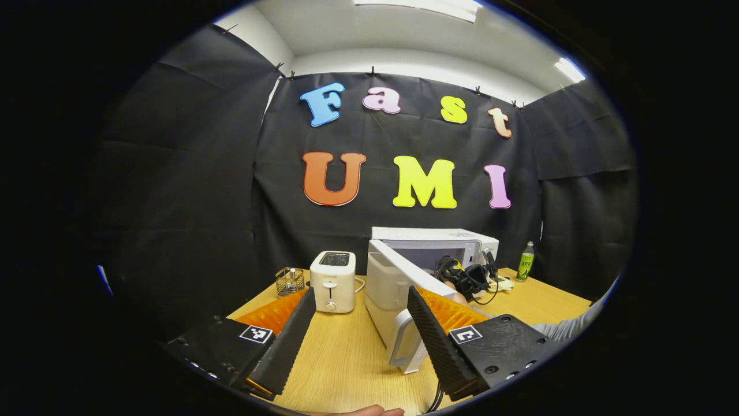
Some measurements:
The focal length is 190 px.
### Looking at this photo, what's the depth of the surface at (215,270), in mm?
Somewhere near 504 millimetres.

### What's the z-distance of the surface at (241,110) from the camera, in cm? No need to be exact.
56 centimetres or so.

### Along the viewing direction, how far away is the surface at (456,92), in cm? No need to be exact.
88 centimetres.

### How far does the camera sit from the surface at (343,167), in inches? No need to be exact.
Roughly 33 inches from the viewpoint.

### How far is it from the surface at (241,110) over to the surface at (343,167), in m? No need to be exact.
Somewhere around 0.60 metres.

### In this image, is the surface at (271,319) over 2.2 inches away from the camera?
Yes

